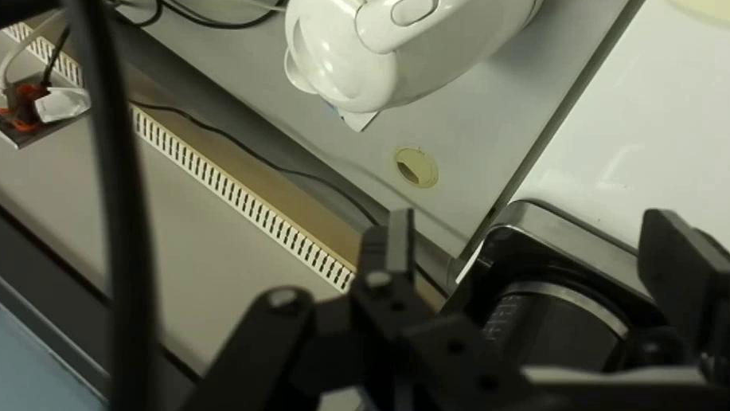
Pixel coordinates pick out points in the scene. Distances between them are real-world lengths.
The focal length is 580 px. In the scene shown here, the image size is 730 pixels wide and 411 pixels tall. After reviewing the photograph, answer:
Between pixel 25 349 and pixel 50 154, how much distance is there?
284 millimetres

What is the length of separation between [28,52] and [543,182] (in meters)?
0.877

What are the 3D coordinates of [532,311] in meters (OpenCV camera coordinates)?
(0.132, 0.083, 0.454)

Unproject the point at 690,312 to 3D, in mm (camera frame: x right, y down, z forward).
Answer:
(75, 25, 129)

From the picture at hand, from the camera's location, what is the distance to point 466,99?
641 mm

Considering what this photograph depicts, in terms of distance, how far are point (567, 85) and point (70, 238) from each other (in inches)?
26.71

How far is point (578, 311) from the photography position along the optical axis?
0.441m

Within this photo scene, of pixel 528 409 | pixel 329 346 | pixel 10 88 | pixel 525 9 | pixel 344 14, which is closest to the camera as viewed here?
pixel 528 409

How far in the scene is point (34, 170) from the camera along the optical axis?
2.960ft

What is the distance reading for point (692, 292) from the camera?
128 millimetres

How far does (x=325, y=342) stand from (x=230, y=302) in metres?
0.715

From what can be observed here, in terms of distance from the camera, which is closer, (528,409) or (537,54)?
(528,409)

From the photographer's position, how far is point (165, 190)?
2.896 feet

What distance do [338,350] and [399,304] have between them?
1.4 cm

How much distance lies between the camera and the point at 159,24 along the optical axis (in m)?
0.925

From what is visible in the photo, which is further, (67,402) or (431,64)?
(67,402)

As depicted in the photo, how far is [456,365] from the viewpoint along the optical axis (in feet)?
0.298

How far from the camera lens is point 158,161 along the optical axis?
0.888 meters

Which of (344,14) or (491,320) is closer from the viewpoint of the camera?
(344,14)

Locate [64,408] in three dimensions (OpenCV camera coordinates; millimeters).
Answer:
(-376, 255, 793)

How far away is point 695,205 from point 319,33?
11.65 inches

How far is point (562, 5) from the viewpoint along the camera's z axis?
0.508m

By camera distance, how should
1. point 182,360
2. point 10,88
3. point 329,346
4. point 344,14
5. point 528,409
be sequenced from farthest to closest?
point 10,88
point 182,360
point 344,14
point 329,346
point 528,409
